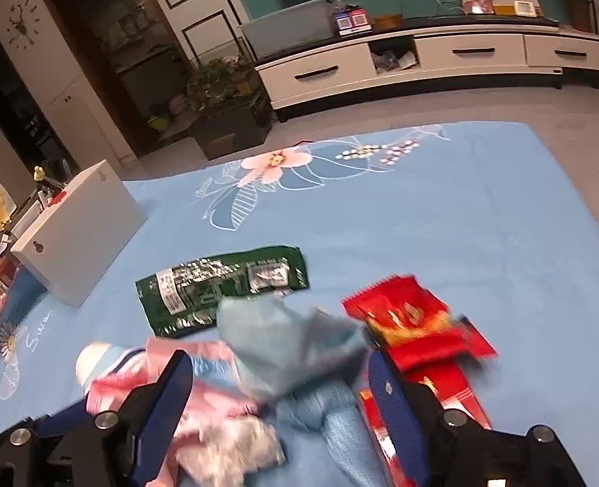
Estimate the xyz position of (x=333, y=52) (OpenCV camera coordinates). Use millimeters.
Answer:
(180, -959, 1433)

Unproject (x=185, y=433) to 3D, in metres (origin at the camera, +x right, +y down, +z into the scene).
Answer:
(-0.062, 0.103, 0.150)

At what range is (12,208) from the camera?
565mm

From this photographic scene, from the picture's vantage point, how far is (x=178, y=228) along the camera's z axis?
40.6 cm

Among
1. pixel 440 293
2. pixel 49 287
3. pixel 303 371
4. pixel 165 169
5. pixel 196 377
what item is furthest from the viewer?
pixel 165 169

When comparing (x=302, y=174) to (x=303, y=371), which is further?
(x=302, y=174)

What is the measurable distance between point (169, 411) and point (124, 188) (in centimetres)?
43.1

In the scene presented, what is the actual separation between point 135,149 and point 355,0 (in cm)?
212.4

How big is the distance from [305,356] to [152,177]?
84.57 inches

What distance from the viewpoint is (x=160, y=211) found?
0.47 m

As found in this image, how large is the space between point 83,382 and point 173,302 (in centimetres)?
10.4

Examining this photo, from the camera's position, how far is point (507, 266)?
204 mm

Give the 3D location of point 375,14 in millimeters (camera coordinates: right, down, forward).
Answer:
(437, -1288, 1465)

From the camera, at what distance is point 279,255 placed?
0.27 metres

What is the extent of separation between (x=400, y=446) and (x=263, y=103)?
5.942 ft

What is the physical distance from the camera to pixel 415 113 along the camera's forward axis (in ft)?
4.51

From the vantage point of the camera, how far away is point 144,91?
9.147 ft

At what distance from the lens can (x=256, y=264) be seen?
0.845ft

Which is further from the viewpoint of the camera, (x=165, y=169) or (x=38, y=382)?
(x=165, y=169)

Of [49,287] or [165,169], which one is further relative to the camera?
[165,169]

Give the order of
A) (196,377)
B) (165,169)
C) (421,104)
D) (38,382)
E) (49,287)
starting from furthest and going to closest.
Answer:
1. (165,169)
2. (421,104)
3. (49,287)
4. (38,382)
5. (196,377)

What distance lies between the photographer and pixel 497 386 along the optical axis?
15.0 centimetres

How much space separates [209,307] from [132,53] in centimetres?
387.2
